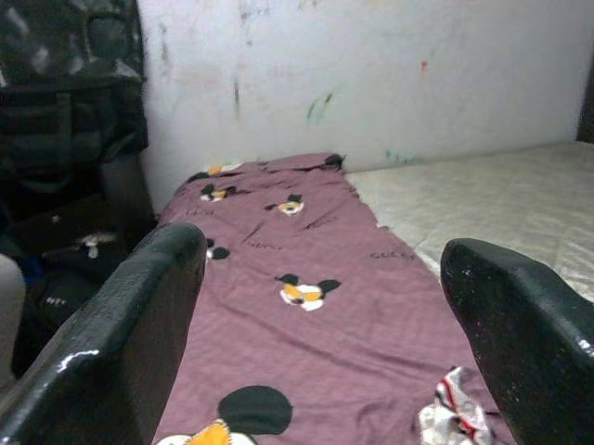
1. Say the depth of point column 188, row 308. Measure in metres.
0.090
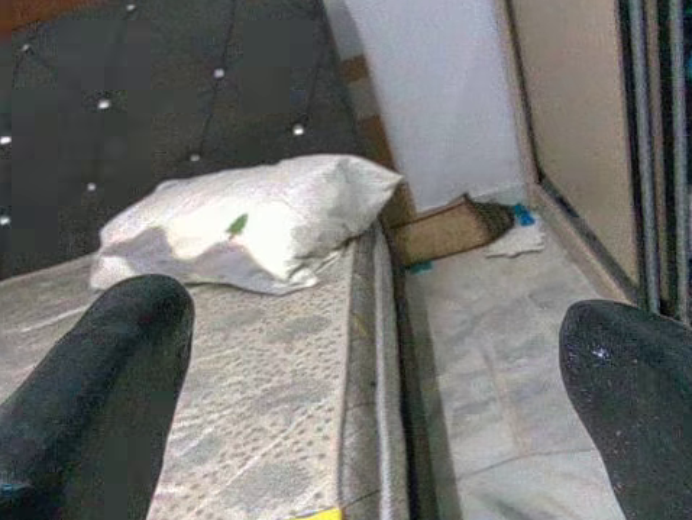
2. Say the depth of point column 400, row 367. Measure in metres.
1.032
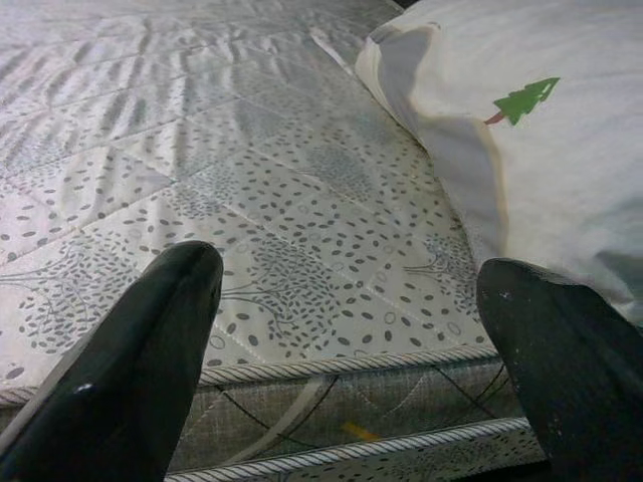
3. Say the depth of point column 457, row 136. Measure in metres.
0.376
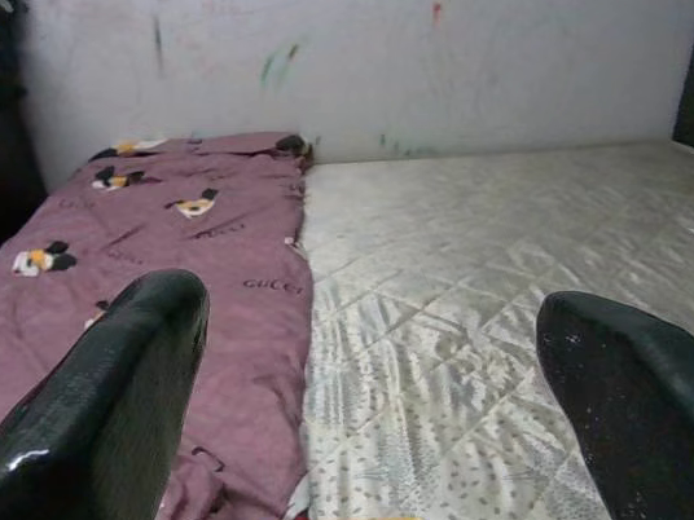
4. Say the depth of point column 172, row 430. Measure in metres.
0.086
